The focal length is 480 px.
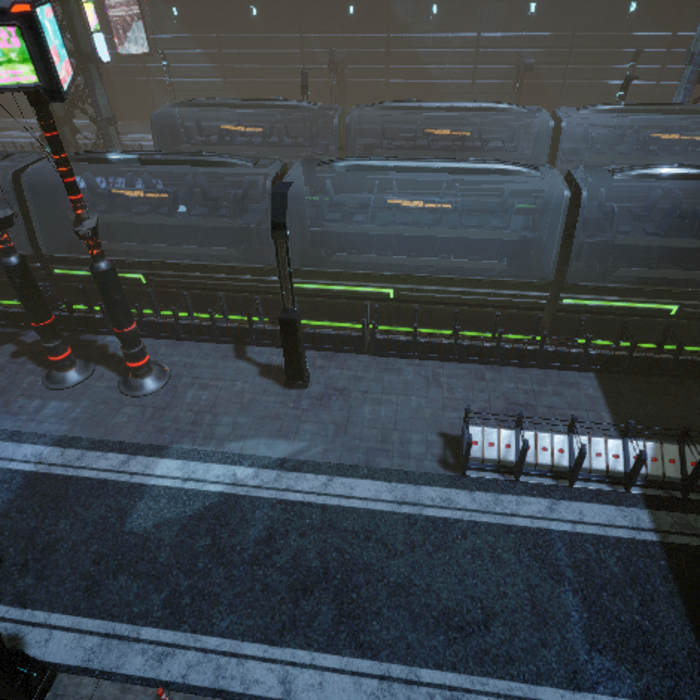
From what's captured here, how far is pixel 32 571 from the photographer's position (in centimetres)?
1010

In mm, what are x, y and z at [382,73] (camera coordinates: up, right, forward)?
(19429, 2257, 31675)

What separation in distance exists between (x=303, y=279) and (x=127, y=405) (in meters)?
6.18

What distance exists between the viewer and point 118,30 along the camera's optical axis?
32.5 metres

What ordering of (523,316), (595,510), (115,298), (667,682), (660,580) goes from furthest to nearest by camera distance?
(523,316) → (115,298) → (595,510) → (660,580) → (667,682)

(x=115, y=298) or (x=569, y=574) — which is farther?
(x=115, y=298)

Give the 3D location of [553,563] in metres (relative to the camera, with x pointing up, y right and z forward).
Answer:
(-4.19, 4.05, 9.85)

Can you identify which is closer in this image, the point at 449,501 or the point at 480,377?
the point at 449,501

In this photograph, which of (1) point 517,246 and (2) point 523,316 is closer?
(2) point 523,316

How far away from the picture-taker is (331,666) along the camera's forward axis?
8.71 m

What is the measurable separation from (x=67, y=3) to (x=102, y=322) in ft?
52.4

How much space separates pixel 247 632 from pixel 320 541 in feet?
6.74

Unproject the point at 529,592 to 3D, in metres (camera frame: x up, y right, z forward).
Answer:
(-4.54, 3.42, 9.48)

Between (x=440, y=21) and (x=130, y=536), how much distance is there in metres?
33.4

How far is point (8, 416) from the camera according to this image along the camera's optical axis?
13.3 m

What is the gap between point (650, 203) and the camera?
1373 cm

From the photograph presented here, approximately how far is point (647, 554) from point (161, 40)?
39.6 metres

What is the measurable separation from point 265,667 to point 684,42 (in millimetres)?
38701

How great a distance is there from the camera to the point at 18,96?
36.7 meters

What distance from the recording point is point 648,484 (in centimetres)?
1089

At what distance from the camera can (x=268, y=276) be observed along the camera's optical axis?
1511 centimetres

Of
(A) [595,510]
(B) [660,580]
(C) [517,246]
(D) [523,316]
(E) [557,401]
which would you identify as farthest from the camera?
(C) [517,246]

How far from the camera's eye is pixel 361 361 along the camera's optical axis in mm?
14509
